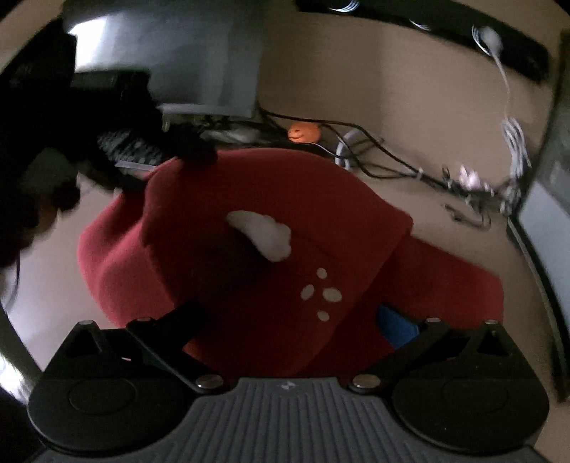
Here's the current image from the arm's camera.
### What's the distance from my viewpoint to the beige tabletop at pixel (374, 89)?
39.3 cm

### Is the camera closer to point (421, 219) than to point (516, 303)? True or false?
false

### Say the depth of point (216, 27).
33.6 cm

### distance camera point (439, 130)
39.3 cm

